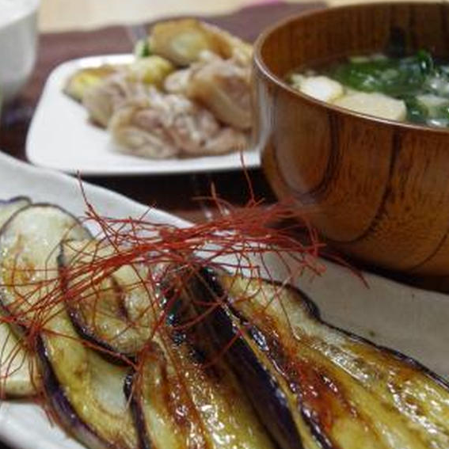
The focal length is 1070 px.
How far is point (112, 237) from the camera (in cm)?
43.0
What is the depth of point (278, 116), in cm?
39.9
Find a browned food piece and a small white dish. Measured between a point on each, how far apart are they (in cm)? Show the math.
Browned food piece: at (58, 337), depth ≈ 38.0 cm
Small white dish: at (96, 144), depth ≈ 53.1 cm
Gap across the image ≈ 8.2 cm
Depth gap = 53.1 − 38.0 = 15.1 cm
Straight-line distance = √(gap across the image² + depth gap²) = √(8.2² + 15.1²) = 17.2 cm
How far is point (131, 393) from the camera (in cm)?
36.4
